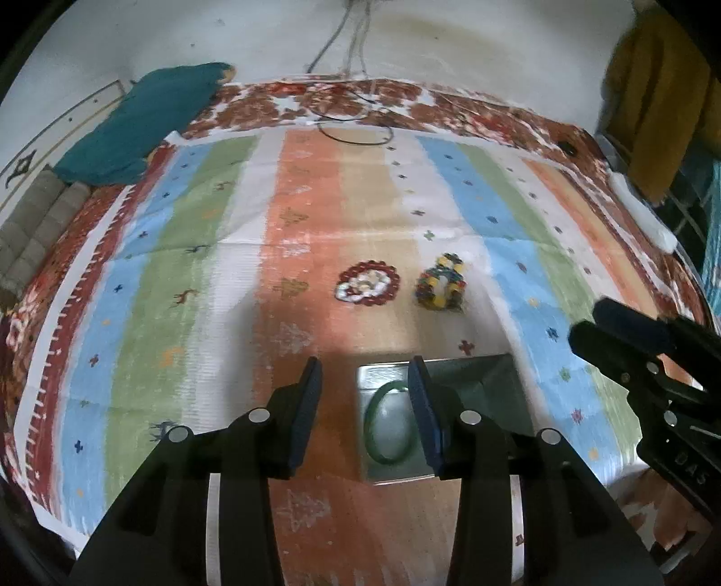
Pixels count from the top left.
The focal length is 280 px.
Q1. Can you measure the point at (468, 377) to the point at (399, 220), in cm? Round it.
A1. 25

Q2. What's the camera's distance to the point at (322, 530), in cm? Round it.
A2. 16

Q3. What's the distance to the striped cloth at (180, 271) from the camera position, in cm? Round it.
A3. 31

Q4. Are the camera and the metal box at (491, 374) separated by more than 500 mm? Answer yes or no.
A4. No.

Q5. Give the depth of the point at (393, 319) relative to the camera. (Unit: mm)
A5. 306

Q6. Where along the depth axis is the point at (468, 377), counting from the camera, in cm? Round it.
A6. 24

